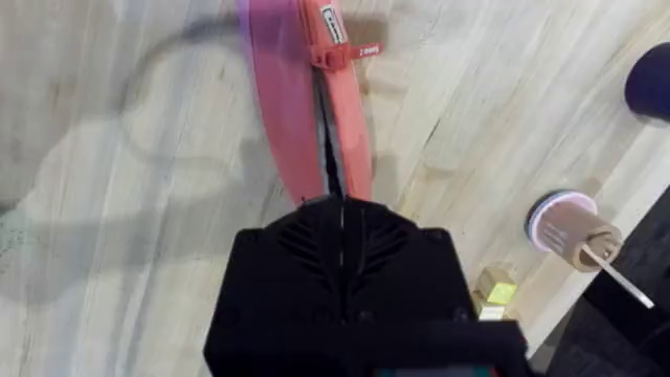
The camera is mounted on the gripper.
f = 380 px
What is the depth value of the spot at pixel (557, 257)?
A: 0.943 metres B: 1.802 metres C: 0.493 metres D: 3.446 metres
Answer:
C
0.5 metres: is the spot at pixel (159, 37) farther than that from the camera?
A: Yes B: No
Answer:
B
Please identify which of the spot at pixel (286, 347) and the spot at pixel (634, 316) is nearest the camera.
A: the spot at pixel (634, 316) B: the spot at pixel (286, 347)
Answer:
B
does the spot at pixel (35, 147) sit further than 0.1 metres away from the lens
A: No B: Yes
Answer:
B
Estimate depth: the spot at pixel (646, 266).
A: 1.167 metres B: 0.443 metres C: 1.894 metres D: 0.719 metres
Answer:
C
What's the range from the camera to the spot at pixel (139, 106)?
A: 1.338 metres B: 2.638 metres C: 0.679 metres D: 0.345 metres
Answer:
D
